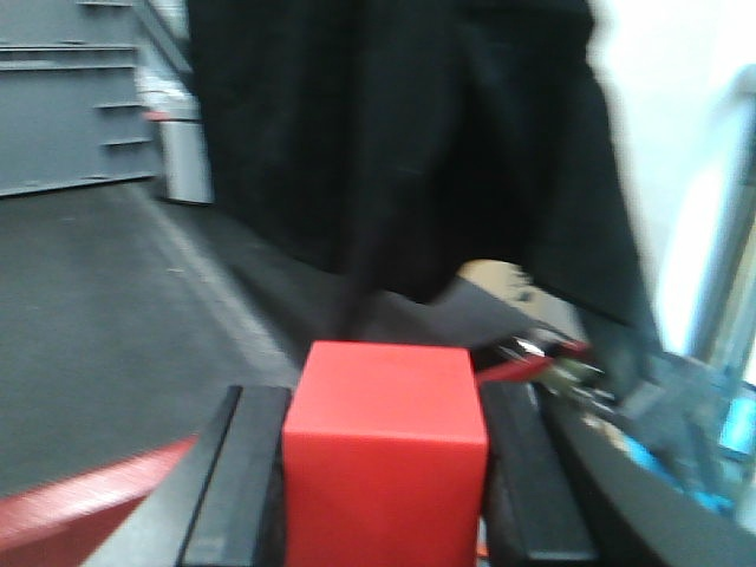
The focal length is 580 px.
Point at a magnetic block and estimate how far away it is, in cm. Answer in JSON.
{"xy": [386, 442], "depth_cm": 8.7}
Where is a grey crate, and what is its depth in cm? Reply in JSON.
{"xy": [30, 23], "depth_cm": 104.5}
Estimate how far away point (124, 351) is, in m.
0.595
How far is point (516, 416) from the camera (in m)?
0.094
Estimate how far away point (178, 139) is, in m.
1.000
